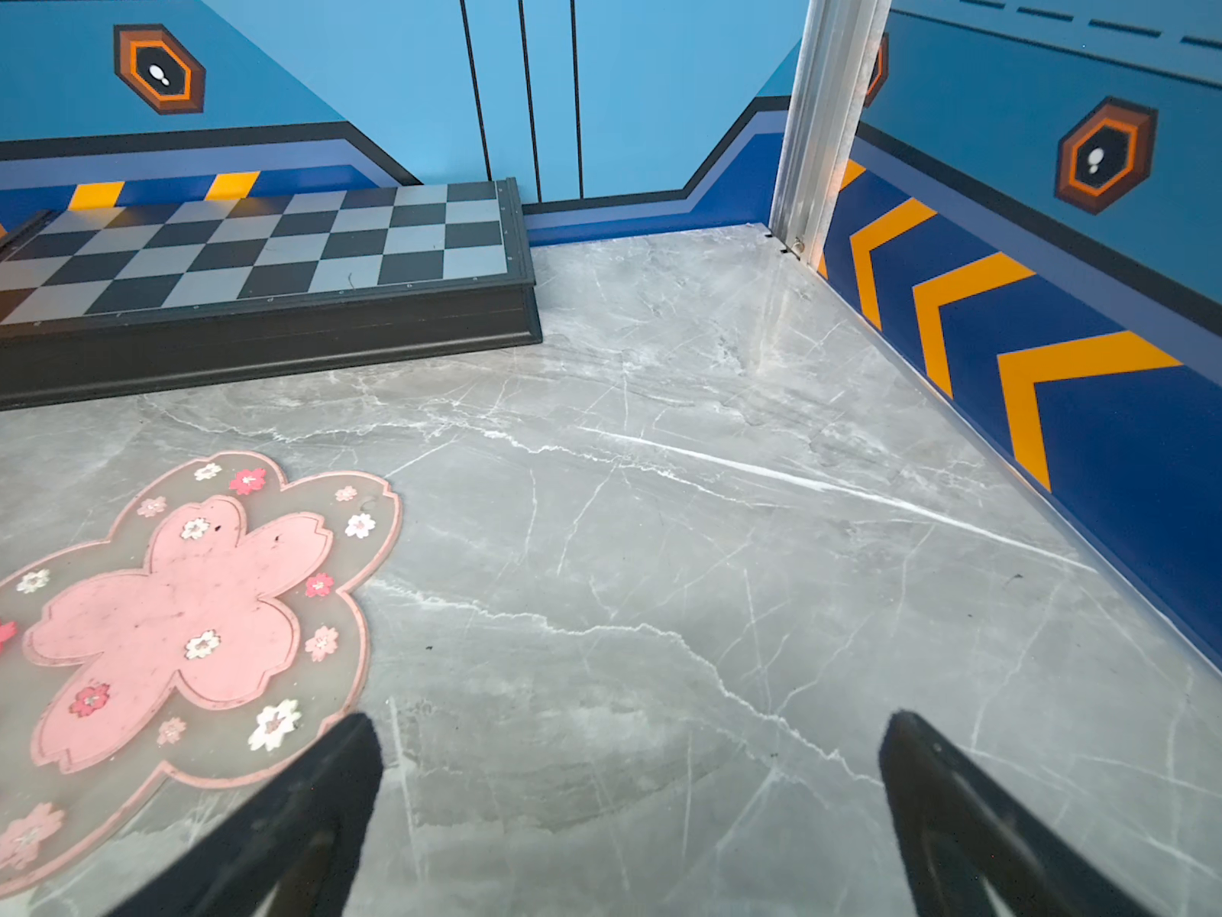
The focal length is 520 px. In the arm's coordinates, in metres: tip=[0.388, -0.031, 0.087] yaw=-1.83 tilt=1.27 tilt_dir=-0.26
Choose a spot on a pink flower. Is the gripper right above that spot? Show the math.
Pink flower: at (17, 845)
Spot straight below the gripper: (621, 839)
Error right in the picture ≈ -0.171 m
Error up in the picture ≈ -0.001 m
Picture right, in the arm's axes = (cos(yaw), sin(yaw)) = (cos(-1.83), sin(-1.83)) = (-0.256, -0.967)
Picture up, in the arm's axes = (-sin(yaw), cos(yaw)) = (0.967, -0.256)
Move = error right · picture right + error up · picture up = -0.171 · (-0.256, -0.967) + (-0.001) · (0.967, -0.256) = (0.043, 0.166) m
Goal = tip + move = (0.388, -0.031) + (0.043, 0.166) = (0.431, 0.135) m
Length of the move = √(0.043² + 0.166²) = 0.171 m
Lined up (within 0.02 m)? 0.171 ≥ 0.02, so no
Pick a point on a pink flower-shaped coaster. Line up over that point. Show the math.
Pink flower-shaped coaster: at (169, 651)
Spot straight below the gripper: (621, 839)
Error right in the picture ≈ -0.161 m
Error up in the picture ≈ 0.052 m
Picture right, in the arm's axes = (cos(yaw), sin(yaw)) = (cos(-1.83), sin(-1.83)) = (-0.256, -0.967)
Picture up, in the arm's axes = (-sin(yaw), cos(yaw)) = (0.967, -0.256)
Move = error right · picture right + error up · picture up = -0.161 · (-0.256, -0.967) + 0.052 · (0.967, -0.256) = (0.091, 0.142) m
Goal = tip + move = (0.388, -0.031) + (0.091, 0.142) = (0.479, 0.111) m
Length of the move = √(0.091² + 0.142²) = 0.169 m
Lined up before moving (within 0.02 m)? 0.169 ≥ 0.02, so no
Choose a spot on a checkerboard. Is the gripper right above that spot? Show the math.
Checkerboard: at (200, 253)
Spot straight below the gripper: (621, 839)
Error right in the picture ≈ -0.253 m
Error up in the picture ≈ 0.265 m
Picture right, in the arm's axes = (cos(yaw), sin(yaw)) = (cos(-1.83), sin(-1.83)) = (-0.256, -0.967)
Picture up, in the arm's axes = (-sin(yaw), cos(yaw)) = (0.967, -0.256)
Move = error right · picture right + error up · picture up = -0.253 · (-0.256, -0.967) + 0.265 · (0.967, -0.256) = (0.321, 0.177) m
Goal = tip + move = (0.388, -0.031) + (0.321, 0.177) = (0.709, 0.146) m
Length of the move = √(0.321² + 0.177²) = 0.367 m
Lined up (within 0.02 m)? 0.367 ≥ 0.02, so no
